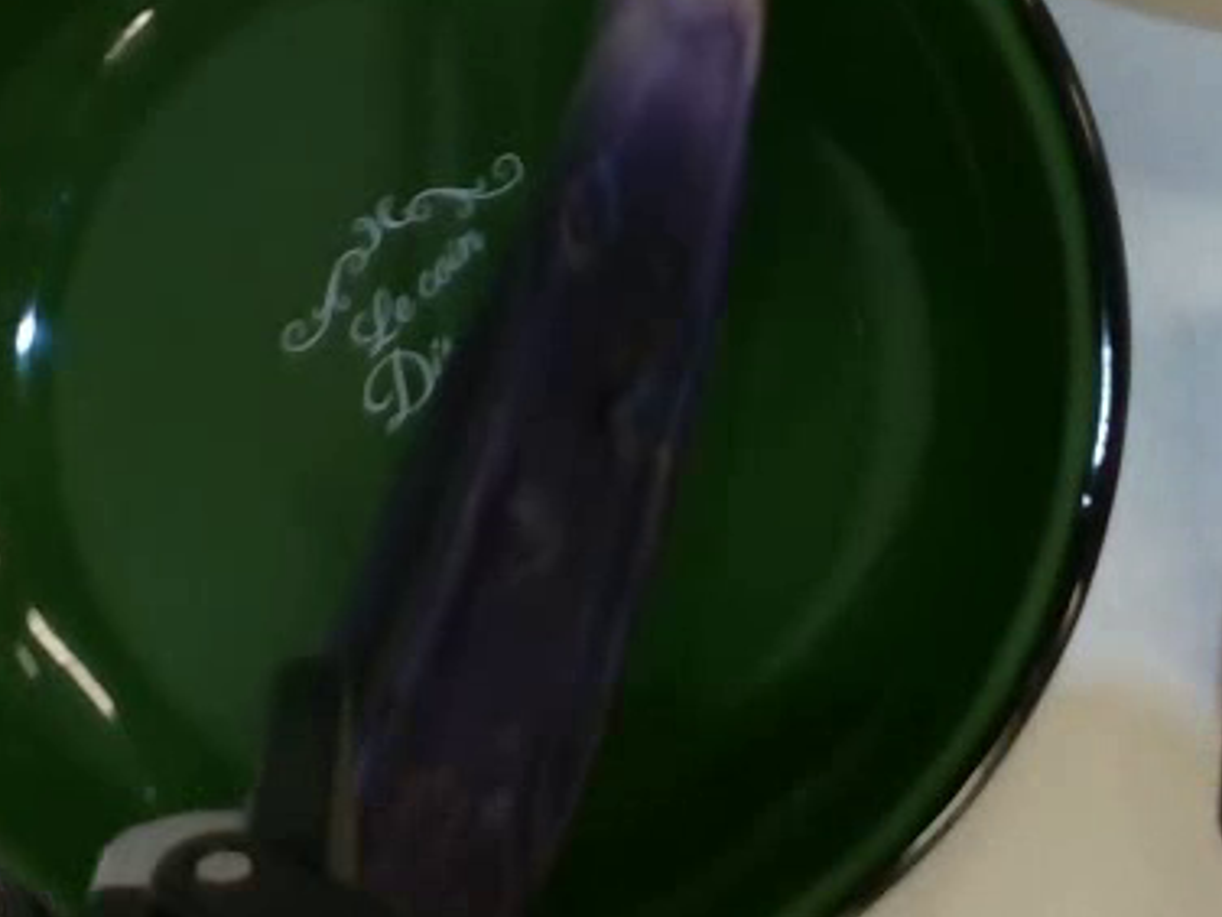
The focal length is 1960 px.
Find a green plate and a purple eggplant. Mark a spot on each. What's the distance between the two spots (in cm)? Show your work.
Green plate: at (203, 144), depth ~ 36.8 cm
Purple eggplant: at (521, 534), depth ~ 29.5 cm
Difference in the image plane ~ 8.7 cm
Depth difference = 36.8 - 29.5 = 7.3 cm
Distance = sqrt(difference in the image plane**2 + depth difference**2) = sqrt(8.7**2 + 7.3**2) = 11.4 cm
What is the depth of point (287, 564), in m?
0.352
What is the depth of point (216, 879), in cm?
12.7
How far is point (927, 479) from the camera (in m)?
0.313
